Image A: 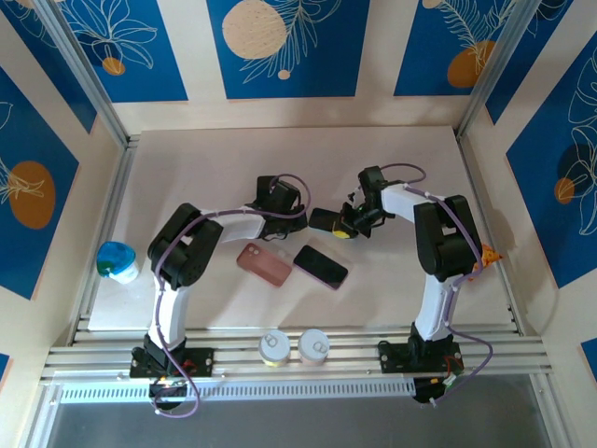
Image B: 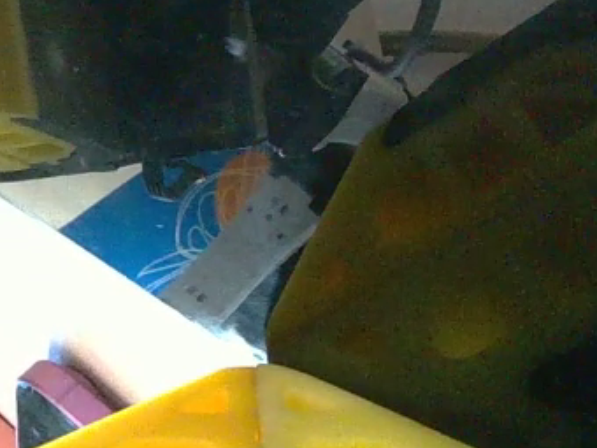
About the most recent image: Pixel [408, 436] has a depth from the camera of 7.5 cm.
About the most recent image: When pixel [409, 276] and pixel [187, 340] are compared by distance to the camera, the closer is pixel [409, 276].
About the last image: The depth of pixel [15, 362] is 19.4 cm.
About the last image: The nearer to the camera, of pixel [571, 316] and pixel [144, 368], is pixel [571, 316].
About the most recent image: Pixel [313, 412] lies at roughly 8.0 cm from the camera.
